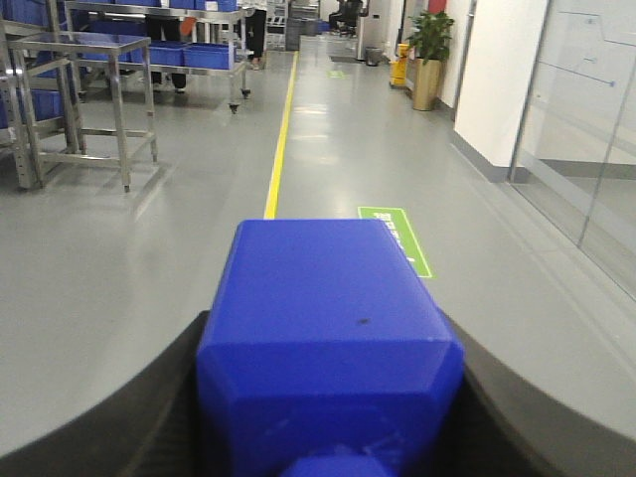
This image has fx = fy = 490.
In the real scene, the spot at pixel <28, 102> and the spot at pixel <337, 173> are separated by one hundred eighty centimetres, point to point.
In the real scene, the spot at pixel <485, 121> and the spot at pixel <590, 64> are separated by one hundred five centimetres, point to point.
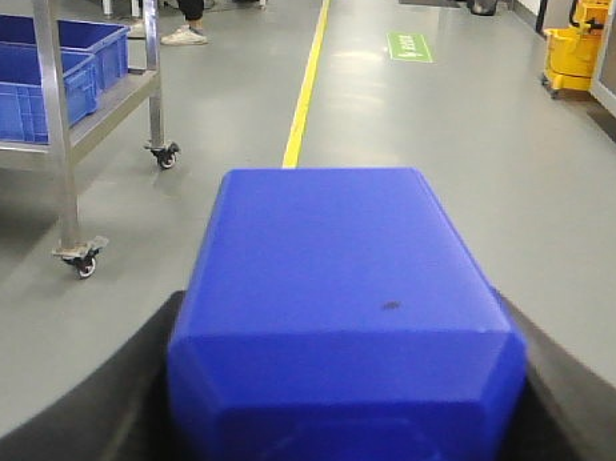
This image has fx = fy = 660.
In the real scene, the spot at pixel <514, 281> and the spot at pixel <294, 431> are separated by one hundred ninety-nine centimetres, point to point.
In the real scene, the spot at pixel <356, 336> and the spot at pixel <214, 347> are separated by two centimetres, point to point.
